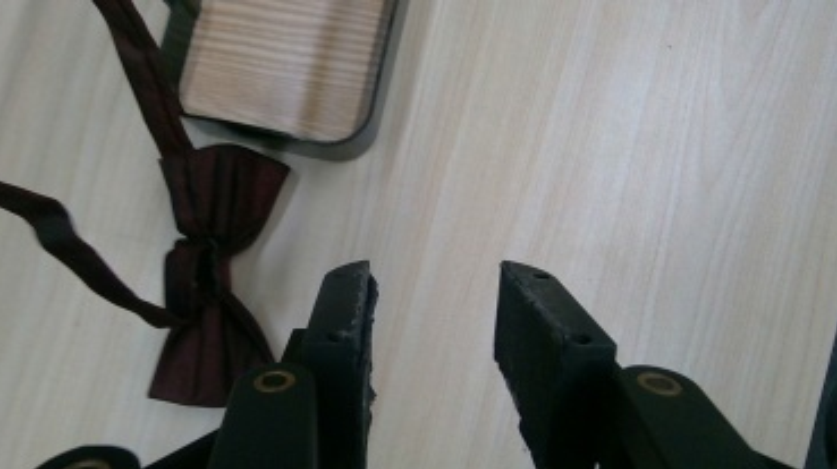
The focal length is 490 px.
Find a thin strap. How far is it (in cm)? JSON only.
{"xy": [48, 227], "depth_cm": 13.6}
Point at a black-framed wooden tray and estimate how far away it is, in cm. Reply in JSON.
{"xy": [286, 69], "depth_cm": 23.1}
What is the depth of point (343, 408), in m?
0.077
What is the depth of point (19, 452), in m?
0.242
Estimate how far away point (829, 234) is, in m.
0.221
